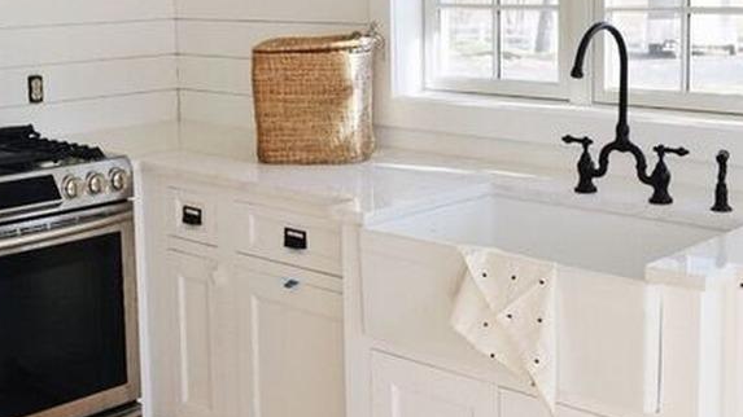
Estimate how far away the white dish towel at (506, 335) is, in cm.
244.3
